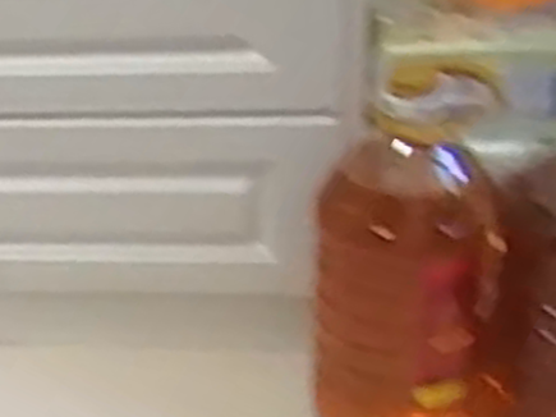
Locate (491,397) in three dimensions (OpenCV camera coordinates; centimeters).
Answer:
(18.0, 16.0, 88.9)

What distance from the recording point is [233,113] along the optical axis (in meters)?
0.929

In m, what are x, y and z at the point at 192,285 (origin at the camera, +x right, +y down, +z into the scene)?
(-0.086, 0.078, 1.030)

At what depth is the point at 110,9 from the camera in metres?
0.885

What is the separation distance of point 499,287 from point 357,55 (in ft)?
0.783

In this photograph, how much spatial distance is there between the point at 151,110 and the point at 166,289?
7.98 inches

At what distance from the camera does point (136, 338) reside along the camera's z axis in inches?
42.06

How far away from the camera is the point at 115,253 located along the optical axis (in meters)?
1.012

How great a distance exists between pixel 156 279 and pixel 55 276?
4.10 inches

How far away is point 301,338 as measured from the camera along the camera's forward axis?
1029mm

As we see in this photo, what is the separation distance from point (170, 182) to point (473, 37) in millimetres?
302

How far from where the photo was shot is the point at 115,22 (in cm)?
88.9

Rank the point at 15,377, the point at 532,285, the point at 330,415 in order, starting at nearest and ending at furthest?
the point at 532,285 < the point at 330,415 < the point at 15,377

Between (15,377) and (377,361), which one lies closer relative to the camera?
(377,361)

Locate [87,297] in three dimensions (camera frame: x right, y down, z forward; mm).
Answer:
(-196, 92, 1043)

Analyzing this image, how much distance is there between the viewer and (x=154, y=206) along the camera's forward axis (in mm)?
985

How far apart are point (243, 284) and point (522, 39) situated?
34.5 centimetres

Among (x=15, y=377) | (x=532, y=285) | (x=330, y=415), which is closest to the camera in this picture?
(x=532, y=285)

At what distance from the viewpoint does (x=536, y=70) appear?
91.2 cm

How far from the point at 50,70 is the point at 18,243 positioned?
0.194 meters

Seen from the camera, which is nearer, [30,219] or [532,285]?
[532,285]

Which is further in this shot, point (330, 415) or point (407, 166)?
point (330, 415)

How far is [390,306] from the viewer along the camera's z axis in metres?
0.846
